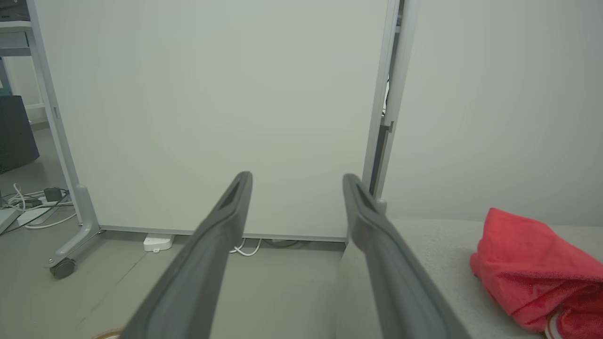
<question>Compare the depth of point 214,160 and point 445,67. Which is farther?</question>
<answer>point 214,160</answer>
<question>How far from point 353,124 is point 146,274? I need it in mm.</question>
<answer>812</answer>
<question>Which has more distance from the camera: point 353,124 or point 541,253?</question>
<answer>point 353,124</answer>
<question>Report the depth value at point 162,173. I need it in mm.</question>
<answer>749</answer>
<question>Please compute the straight-line distance between point 162,173 and point 445,67. I need it in mm.</question>
<answer>907</answer>
<question>Give me the range from the camera to point 146,274. I need it in mm.</question>
<answer>734</answer>
<question>distance from point 114,164 to point 214,160? I need it in mm.</question>
<answer>339</answer>
